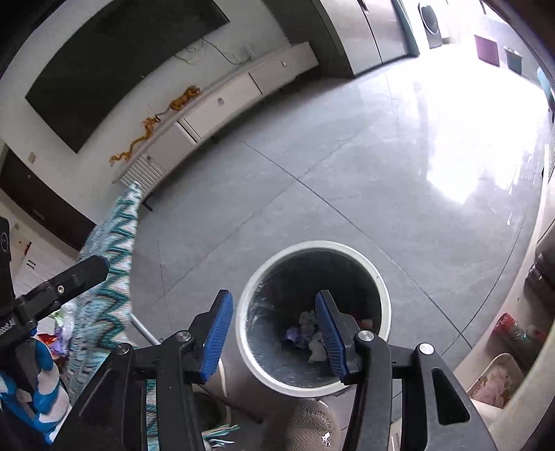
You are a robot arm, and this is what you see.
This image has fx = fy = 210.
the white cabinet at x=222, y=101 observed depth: 1224 millimeters.
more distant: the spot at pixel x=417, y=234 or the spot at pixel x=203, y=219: The spot at pixel x=203, y=219.
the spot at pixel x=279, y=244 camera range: 739 millimeters.
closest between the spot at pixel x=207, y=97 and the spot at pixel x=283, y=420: The spot at pixel x=283, y=420.
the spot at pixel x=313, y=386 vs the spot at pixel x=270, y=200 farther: The spot at pixel x=270, y=200.
